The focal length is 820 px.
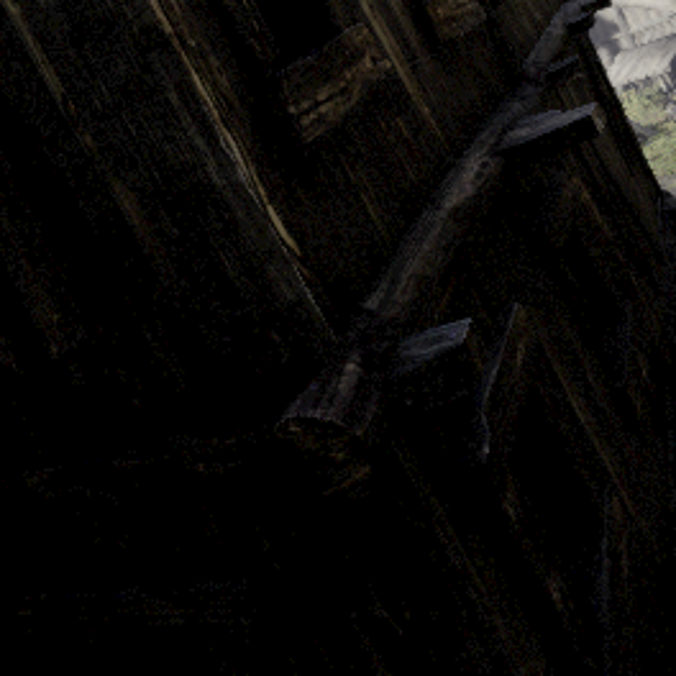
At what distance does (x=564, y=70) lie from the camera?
6599 millimetres

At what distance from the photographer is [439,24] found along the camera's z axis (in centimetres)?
486

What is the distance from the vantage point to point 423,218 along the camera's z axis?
3695 millimetres

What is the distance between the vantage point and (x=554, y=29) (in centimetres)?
806

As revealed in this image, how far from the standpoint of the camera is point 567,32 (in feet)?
27.4

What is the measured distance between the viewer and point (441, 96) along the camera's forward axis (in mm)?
4688

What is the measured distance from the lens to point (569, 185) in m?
6.23

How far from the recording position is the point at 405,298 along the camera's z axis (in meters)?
3.05

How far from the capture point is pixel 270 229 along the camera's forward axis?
2545mm
